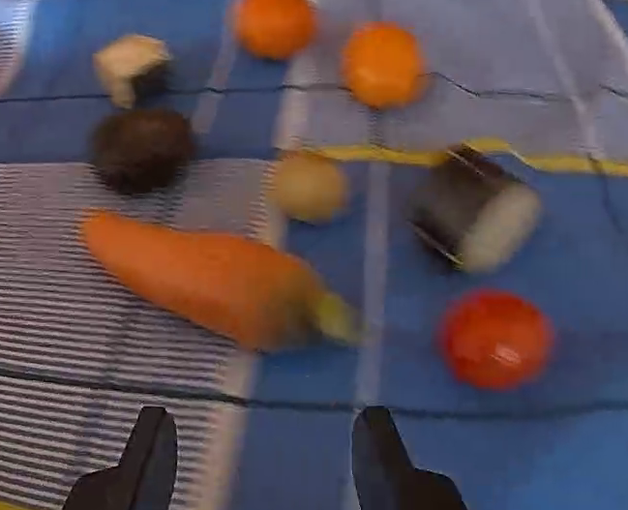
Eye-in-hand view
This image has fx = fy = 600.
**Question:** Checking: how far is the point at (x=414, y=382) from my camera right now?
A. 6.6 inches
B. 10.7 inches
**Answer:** A

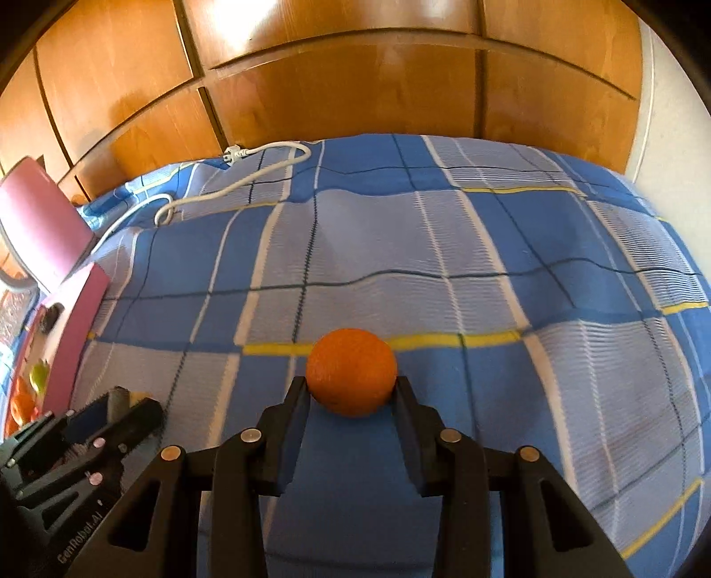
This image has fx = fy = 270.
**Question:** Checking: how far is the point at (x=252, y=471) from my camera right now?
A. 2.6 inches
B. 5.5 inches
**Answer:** A

